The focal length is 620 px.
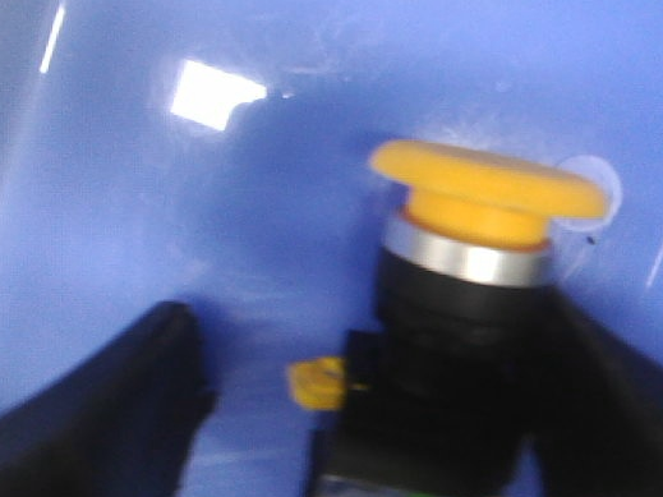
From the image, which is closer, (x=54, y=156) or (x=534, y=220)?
(x=534, y=220)

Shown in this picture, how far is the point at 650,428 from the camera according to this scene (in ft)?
0.248

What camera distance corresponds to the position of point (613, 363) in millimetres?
88

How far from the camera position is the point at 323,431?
0.122 m

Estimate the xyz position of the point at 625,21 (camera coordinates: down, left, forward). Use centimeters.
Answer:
(-4.5, -5.9, 12.0)

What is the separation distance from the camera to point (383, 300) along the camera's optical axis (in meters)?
0.102

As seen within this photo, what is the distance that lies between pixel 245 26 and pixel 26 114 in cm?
4.6

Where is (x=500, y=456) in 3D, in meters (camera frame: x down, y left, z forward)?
(0.032, -0.026, 0.100)

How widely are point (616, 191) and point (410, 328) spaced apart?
0.056 meters

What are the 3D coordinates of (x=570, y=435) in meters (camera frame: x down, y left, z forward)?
(0.028, -0.036, 0.096)

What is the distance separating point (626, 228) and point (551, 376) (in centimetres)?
4.1

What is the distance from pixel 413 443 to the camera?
0.326 feet

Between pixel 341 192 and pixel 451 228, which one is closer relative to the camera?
pixel 451 228

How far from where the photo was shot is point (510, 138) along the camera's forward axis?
0.401 ft

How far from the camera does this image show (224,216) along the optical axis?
4.93 inches

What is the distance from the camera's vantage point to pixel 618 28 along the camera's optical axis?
120 millimetres

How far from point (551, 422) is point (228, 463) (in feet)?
0.214

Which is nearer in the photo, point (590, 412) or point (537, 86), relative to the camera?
point (590, 412)

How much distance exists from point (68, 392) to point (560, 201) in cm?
7.4

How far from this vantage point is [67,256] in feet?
0.418

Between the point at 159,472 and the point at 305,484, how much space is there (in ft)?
0.083
